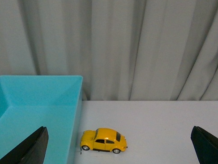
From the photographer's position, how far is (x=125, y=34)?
17.93 inches

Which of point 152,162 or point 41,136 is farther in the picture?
point 152,162

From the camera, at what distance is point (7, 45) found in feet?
1.478

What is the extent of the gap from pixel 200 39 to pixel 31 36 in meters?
0.443

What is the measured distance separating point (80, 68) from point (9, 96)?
8.90 inches

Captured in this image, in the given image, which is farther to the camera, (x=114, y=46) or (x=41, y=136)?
(x=114, y=46)

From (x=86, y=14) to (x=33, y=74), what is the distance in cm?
22.4

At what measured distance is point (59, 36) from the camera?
0.447 metres

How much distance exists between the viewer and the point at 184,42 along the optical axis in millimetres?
469

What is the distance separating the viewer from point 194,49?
0.502m

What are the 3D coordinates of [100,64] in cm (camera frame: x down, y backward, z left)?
(-4.9, -49.5, 2.4)

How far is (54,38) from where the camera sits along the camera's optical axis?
0.449m

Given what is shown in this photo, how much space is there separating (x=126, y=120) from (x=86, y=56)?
0.677 ft

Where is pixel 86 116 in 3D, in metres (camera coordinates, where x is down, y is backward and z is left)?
(0.097, -0.499, 0.063)

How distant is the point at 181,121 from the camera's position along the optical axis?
1.649ft

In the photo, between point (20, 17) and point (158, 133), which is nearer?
point (20, 17)

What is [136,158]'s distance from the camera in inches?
15.28
